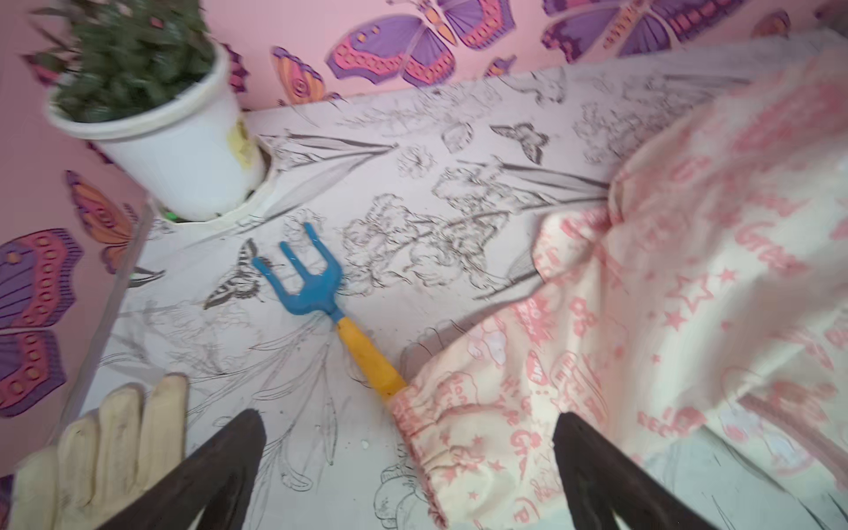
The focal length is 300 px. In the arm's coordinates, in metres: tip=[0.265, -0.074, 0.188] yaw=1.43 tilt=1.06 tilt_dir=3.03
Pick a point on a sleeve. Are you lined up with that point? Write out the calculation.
Sleeve: at (463, 436)
Going straight down, the gripper lands at: (421, 451)
Offset right in the image ≈ 0.030 m
Offset up in the image ≈ 0.008 m
Image right, in the arm's axes = (cos(yaw), sin(yaw)) = (cos(1.43), sin(1.43)) = (0.140, 0.990)
Image up, in the arm's axes = (-sin(yaw), cos(yaw)) = (-0.990, 0.140)
Move = offset right * image right + offset up * image up = 0.030 * (0.140, 0.990) + 0.008 * (-0.990, 0.140) = (-0.004, 0.031) m
Target = tip + move = (0.265, -0.074) + (-0.004, 0.031) = (0.261, -0.043) m
Length of the move = sqrt((-0.004)^2 + 0.031^2) = 0.031 m
Lined up (within 0.02 m)? 0.031 >= 0.02, so no
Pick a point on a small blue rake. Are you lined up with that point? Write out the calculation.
Small blue rake: at (317, 289)
Going straight down, the gripper lands at: (421, 451)
Offset right in the image ≈ -0.109 m
Offset up in the image ≈ 0.140 m
Image right, in the arm's axes = (cos(yaw), sin(yaw)) = (cos(1.43), sin(1.43)) = (0.140, 0.990)
Image up, in the arm's axes = (-sin(yaw), cos(yaw)) = (-0.990, 0.140)
Move = offset right * image right + offset up * image up = -0.109 * (0.140, 0.990) + 0.140 * (-0.990, 0.140) = (-0.154, -0.088) m
Target = tip + move = (0.265, -0.074) + (-0.154, -0.088) = (0.111, -0.162) m
Length of the move = sqrt((-0.154)^2 + (-0.088)^2) = 0.177 m
Lined up (within 0.02 m)? 0.177 >= 0.02, so no
